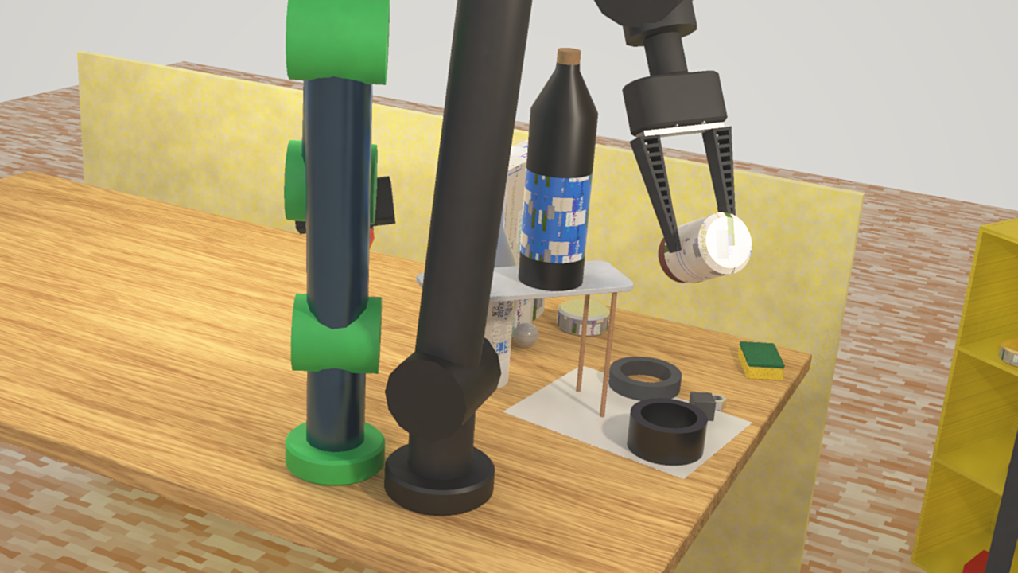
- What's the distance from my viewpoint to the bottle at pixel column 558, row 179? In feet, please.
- 5 feet
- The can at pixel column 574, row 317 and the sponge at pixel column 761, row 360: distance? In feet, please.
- 1 foot
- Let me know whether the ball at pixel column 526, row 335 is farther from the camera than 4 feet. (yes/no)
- yes
